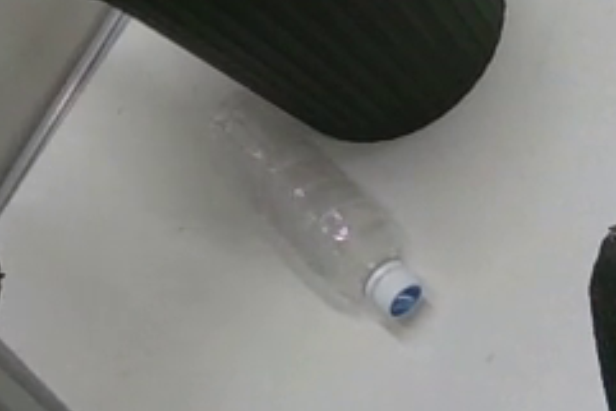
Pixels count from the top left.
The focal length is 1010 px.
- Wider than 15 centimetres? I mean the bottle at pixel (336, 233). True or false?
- False.
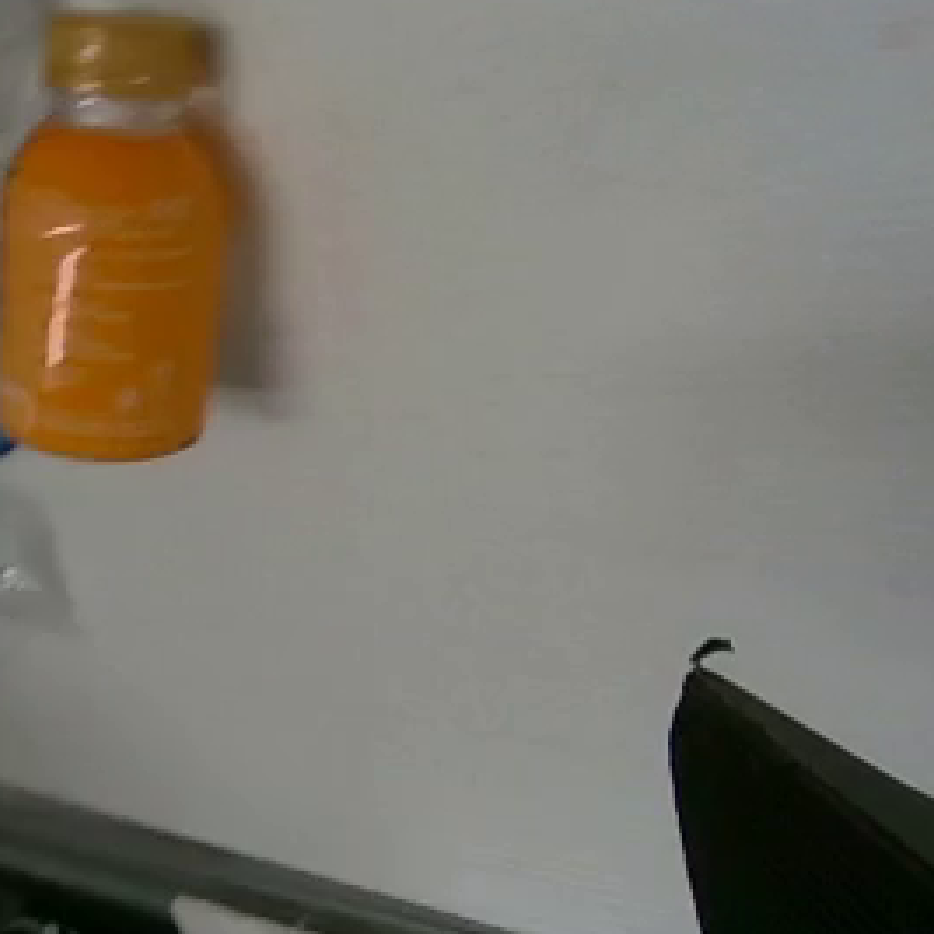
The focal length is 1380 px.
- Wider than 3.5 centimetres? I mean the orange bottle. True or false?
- True.
